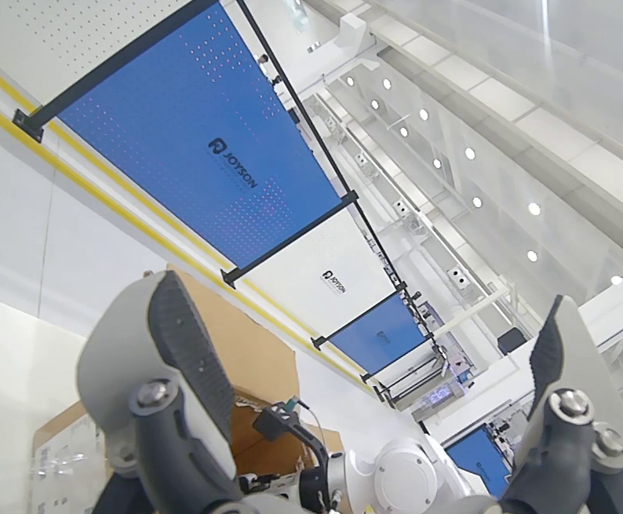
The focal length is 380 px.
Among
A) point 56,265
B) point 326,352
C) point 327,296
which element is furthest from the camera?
point 326,352

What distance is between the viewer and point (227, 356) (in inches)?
19.59

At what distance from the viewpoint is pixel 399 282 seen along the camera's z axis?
368.4cm

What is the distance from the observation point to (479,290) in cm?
678.2

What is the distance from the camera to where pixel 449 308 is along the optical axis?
264.69 inches

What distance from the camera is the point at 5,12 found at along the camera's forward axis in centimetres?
166.1

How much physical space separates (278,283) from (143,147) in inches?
57.43

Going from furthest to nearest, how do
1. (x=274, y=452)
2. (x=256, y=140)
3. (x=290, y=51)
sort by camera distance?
1. (x=290, y=51)
2. (x=256, y=140)
3. (x=274, y=452)

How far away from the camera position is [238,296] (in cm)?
302.5

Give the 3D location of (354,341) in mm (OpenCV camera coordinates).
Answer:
(481, 953, 4153)

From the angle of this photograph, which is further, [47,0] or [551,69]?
[551,69]

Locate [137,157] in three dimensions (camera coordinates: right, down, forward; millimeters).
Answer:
(-940, -540, 2206)

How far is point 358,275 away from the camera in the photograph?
3445mm

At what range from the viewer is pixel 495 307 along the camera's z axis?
21.694 ft

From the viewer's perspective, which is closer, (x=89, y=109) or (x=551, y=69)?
(x=89, y=109)

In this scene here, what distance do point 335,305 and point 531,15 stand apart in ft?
14.200

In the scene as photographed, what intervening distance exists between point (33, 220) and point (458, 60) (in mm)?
6434

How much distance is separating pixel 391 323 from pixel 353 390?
35.87 inches

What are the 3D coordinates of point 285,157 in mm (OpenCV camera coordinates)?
(-155, -631, 2466)

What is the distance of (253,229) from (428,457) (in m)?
2.447

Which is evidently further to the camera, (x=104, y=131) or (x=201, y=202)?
(x=201, y=202)

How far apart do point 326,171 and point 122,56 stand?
1.285 metres

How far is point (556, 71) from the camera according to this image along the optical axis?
442.3cm
